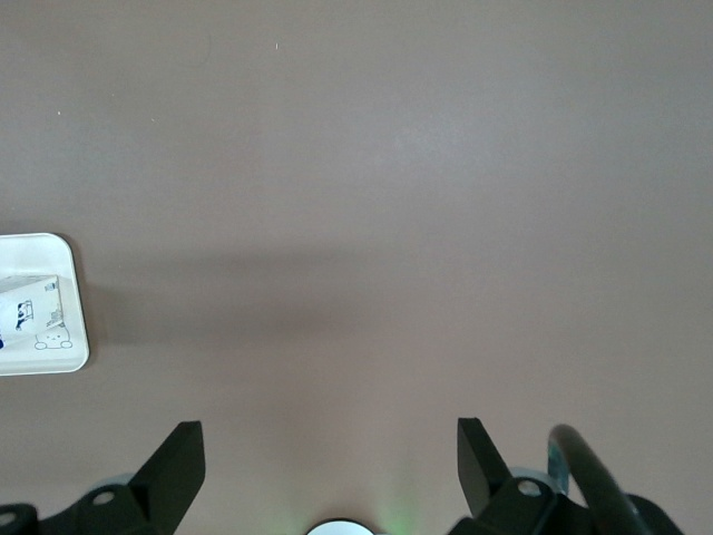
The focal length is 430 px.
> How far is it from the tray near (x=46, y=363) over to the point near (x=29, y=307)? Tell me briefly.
Roughly 5.1 inches.
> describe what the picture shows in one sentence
A wrist camera view of a plain greyish surface with a white tray holding a printed white item at the left edge, black gripper fingers at the bottom, and part of a white rounded object between them.
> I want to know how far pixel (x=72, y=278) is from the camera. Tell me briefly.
Roughly 25.5 inches from the viewpoint.
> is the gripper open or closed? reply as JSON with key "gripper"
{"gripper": "open"}
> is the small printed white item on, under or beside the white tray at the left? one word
on
